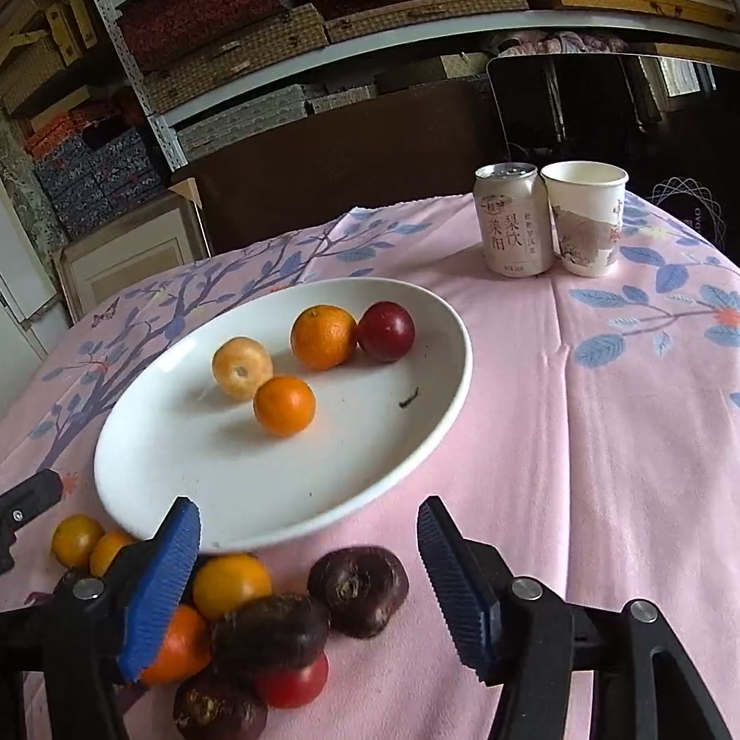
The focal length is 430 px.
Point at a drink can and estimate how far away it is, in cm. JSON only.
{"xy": [513, 220], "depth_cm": 28.9}
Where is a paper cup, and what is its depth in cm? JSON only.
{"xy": [584, 219], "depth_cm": 25.3}
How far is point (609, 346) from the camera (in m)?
0.223
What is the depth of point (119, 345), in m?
0.512
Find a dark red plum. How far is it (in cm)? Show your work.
Location: (386, 331)
Edges: (367, 354), (406, 309)
Apparent size = sqrt((406 - 367)**2 + (354 - 309)**2) = 60 px
True size ~ 3.9 cm
Depth = focal length * true size / apparent size = 430 * 3.9 / 60 = 27.9 cm
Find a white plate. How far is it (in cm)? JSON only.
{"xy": [169, 451], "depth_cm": 29.1}
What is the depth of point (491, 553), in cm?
8.6
